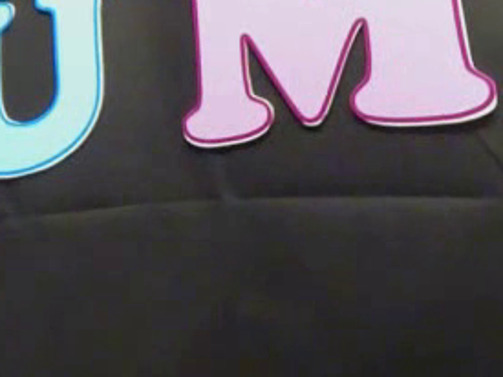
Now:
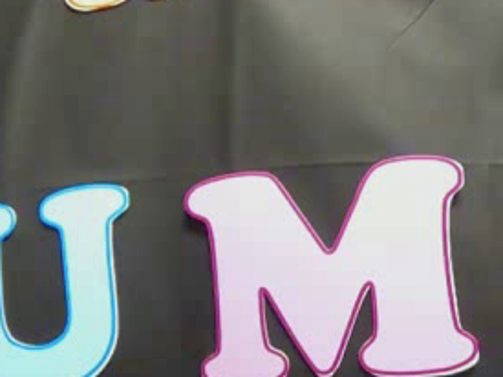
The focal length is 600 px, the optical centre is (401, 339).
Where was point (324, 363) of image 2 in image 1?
[311, 110]
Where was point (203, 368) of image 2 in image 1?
[184, 124]
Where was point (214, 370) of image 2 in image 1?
[195, 125]
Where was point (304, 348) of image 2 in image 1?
[289, 94]
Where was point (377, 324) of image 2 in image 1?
[371, 65]
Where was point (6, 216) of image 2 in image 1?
[6, 11]
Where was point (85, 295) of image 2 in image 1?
[73, 67]
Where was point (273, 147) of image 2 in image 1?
out of view
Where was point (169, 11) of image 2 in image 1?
out of view
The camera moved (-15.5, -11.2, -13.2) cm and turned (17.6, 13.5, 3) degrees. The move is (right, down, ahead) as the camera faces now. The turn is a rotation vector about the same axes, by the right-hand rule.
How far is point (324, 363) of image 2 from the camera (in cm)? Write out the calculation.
Match in image 1: (311, 110)
Lens distortion: too large to triangulate
Depth by eye ≈ 75.4 cm
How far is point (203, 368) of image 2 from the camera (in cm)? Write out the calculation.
Match in image 1: (184, 124)
Lens distortion: too large to triangulate
Depth by eye ≈ 73.4 cm
